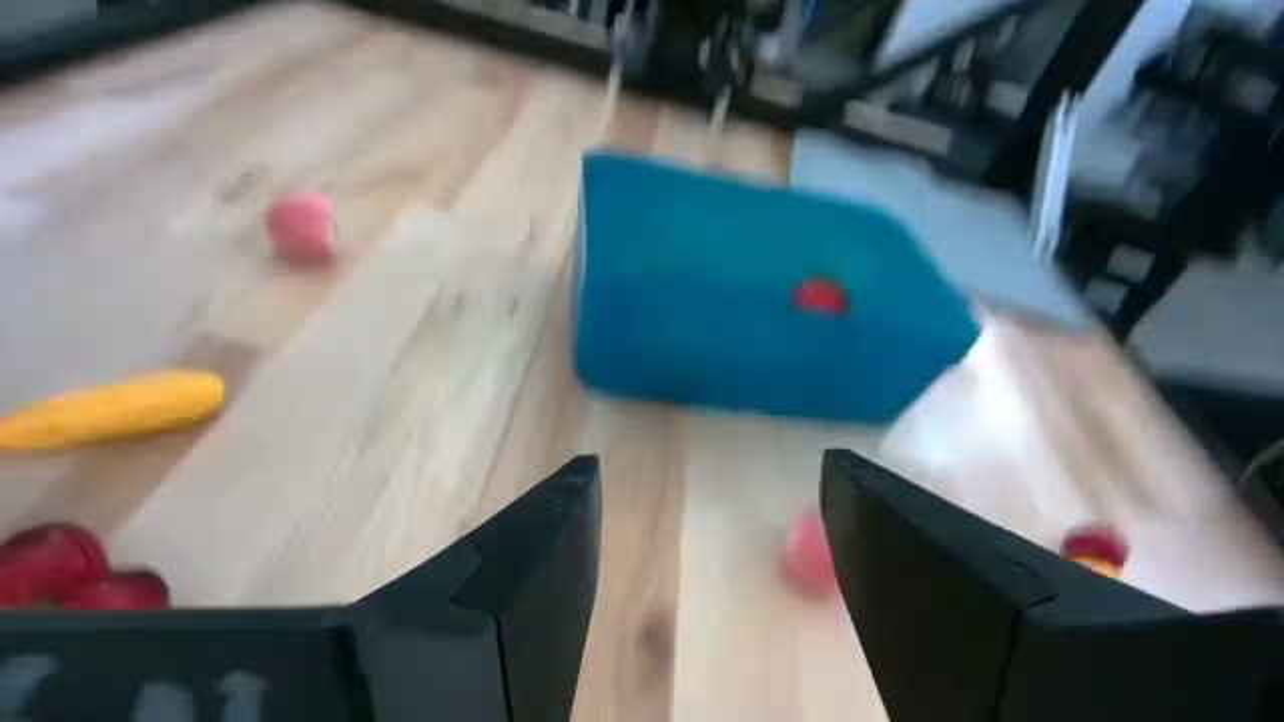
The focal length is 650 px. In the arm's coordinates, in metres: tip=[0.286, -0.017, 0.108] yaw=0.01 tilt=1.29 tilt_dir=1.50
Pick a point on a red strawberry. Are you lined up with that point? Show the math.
Red strawberry: at (131, 590)
Where the gripper would land if it went straight down: below the picture
Gap right in the picture ≈ -0.127 m
Gap up in the picture ≈ 0.026 m
Picture right, in the arm's axes = (cos(yaw), sin(yaw)) = (cos(0.01), sin(0.01)) = (1.000, 0.010)
Picture up, in the arm's axes = (-sin(yaw), cos(yaw)) = (-0.010, 1.000)
Move = gap right · picture right + gap up · picture up = -0.127 · (1.000, 0.010) + 0.026 · (-0.010, 1.000) = (-0.127, 0.025) m
New position = tip + move = (0.286, -0.017) + (-0.127, 0.025) = (0.159, 0.008) m
Length of the move = √((-0.127)² + 0.025²) = 0.129 m
Lined up (within 0.02 m)? 0.129 ≥ 0.02, so no
